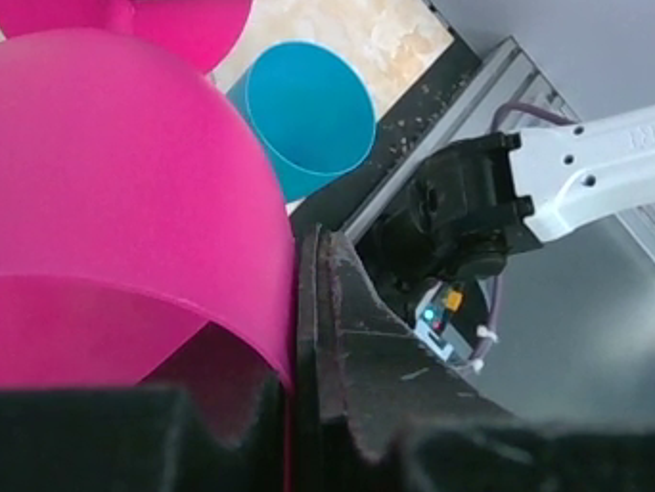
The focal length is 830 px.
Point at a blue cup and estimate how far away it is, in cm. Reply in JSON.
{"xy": [297, 96], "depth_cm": 48.4}
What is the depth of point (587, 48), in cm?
82.7
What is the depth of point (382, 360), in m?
0.088
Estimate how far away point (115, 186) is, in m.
0.092
